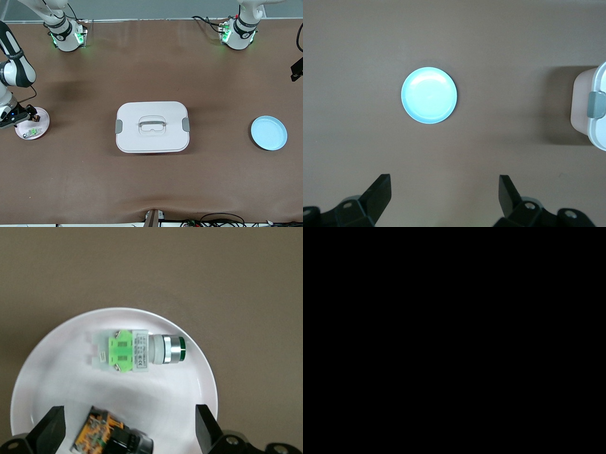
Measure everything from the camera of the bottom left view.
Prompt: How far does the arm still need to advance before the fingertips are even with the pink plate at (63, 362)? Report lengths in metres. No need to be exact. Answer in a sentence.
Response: The axial distance from the jaws to the pink plate at (63, 362) is 0.04 metres.

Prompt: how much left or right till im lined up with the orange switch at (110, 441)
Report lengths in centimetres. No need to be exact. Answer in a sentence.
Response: The arm's lateral step to align the jaws with the orange switch at (110, 441) is 2 centimetres left.

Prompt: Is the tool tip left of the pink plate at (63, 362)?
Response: No

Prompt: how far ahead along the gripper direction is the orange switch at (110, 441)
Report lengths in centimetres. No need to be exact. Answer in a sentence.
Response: Ignoring sideways offset, the orange switch at (110, 441) is ahead of the fingertips along the tool axis by 2 centimetres.

